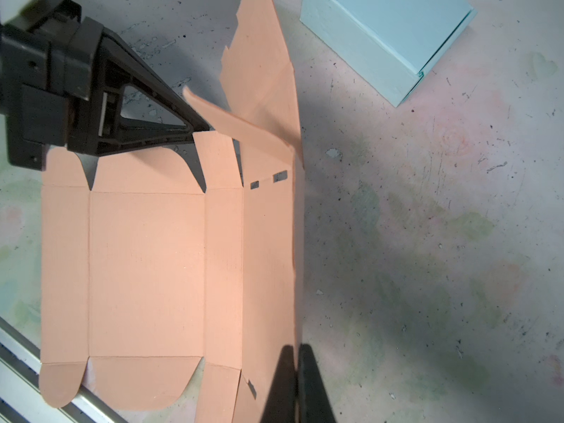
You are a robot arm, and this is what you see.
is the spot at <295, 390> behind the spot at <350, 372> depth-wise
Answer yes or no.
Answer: no
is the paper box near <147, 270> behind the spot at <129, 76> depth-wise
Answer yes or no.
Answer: yes
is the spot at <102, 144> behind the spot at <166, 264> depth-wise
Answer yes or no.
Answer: no
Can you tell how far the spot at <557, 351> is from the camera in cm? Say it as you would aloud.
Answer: twenty-three centimetres
